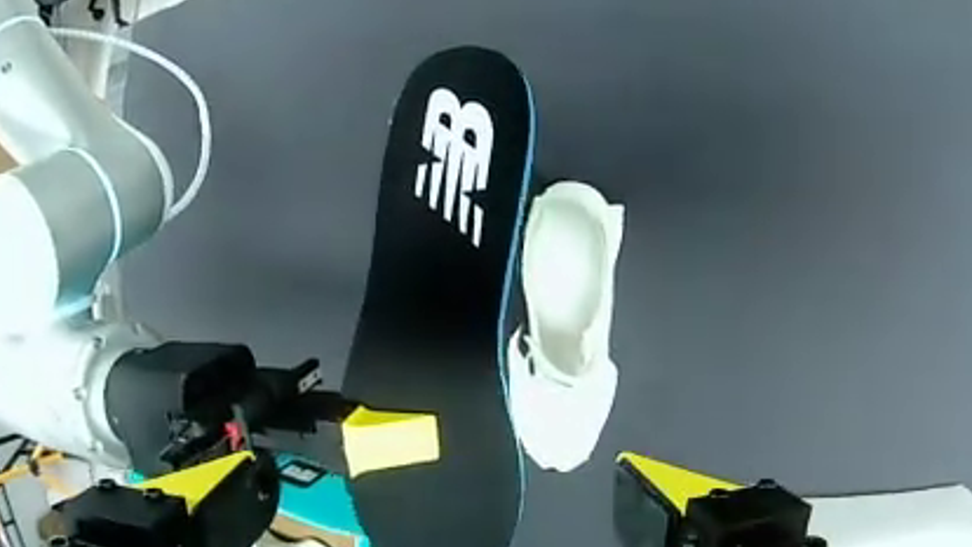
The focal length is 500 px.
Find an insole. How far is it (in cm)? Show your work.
Location: (444, 336)
Opposite edges: (358, 319), (511, 324)
Apparent size = √((511 − 358)² + (324 − 319)²) = 153 px
Real size ≈ 6.5 cm
Distance = focal length × real size / apparent size = 500 × 6.5 / 153 = 21.2 cm
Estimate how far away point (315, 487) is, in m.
0.529
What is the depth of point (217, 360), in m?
0.237
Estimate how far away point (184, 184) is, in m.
0.685
